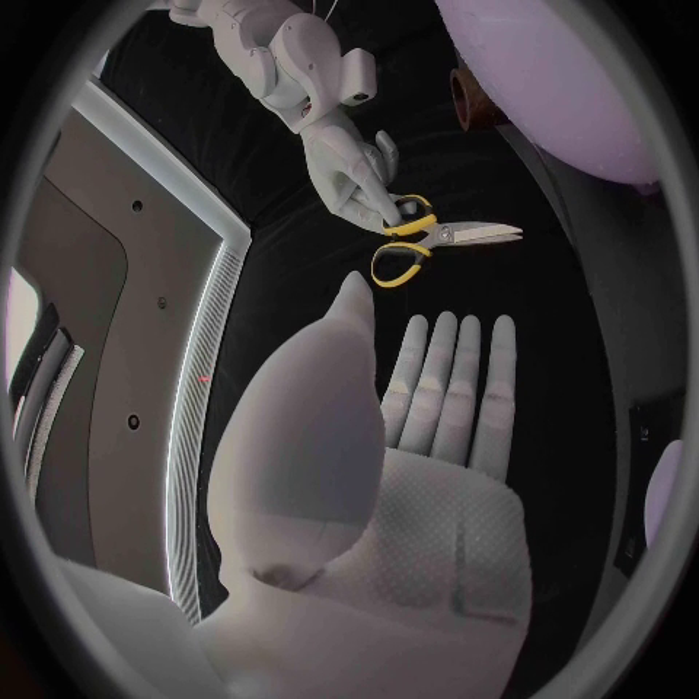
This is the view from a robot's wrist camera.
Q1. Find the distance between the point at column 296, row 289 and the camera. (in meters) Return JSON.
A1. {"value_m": 0.932}

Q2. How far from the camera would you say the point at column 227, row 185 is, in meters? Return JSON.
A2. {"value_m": 1.097}

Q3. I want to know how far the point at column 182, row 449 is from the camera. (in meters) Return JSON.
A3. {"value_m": 0.868}

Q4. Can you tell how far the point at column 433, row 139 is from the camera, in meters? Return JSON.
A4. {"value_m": 0.749}

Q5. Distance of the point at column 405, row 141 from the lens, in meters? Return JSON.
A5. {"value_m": 0.837}

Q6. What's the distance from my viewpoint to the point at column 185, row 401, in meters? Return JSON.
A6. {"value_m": 0.934}

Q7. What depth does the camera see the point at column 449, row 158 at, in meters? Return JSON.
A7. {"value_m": 0.682}

